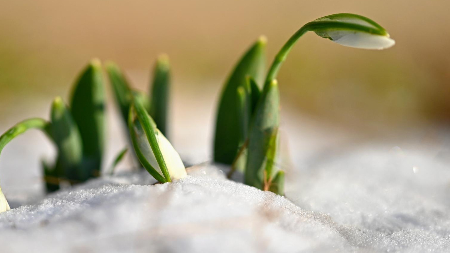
**how long the green leaf located at [230, 105] is in mm? Roughly is fine. Digits only.**
42

**Please determine how far apart the plant sprout located at [266, 99] and the green leaf located at [230, 105] are. Measure in mm. Roughly is fine. Digits only.**
34

**What's the real length of the white petal located at [361, 39], longest dimension in mm? Roughly is fine. Digits only.**
16

**Estimate the camera's range to the white petal located at [361, 39]. Measure in mm. Roughly is fine. Digits only.**
174

